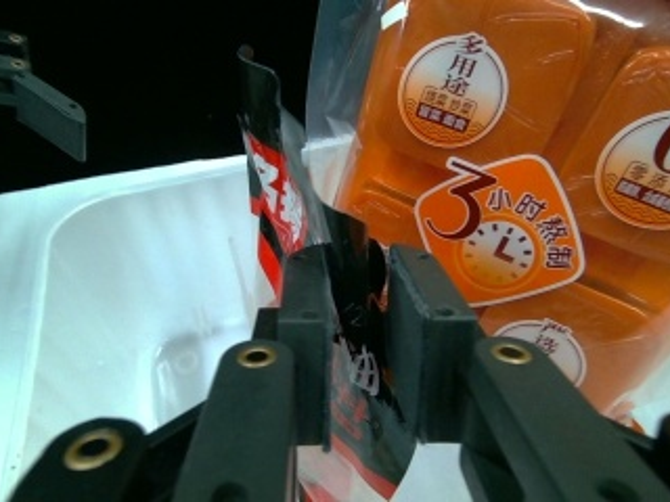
### How far is the point at (78, 446) from me, looking through this camera?
5.3 centimeters

### Camera distance of the point at (438, 157)?
16.2 centimeters

### What's the range from the camera to the point at (551, 266)?
16.1 centimeters

### In this image, which is closer: the point at (367, 59) or the point at (411, 398)?
the point at (411, 398)

### How far does the point at (465, 206) lie from the point of view of this shot?
16.5 centimeters

